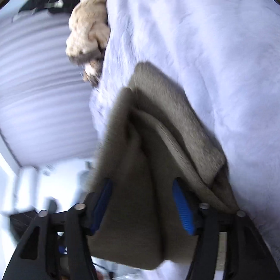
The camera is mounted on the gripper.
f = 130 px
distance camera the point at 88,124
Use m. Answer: 1.998 meters
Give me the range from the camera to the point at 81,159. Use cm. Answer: 241.5 centimeters
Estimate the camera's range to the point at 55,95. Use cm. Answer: 145.3 centimeters
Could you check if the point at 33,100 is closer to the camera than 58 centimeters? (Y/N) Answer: N
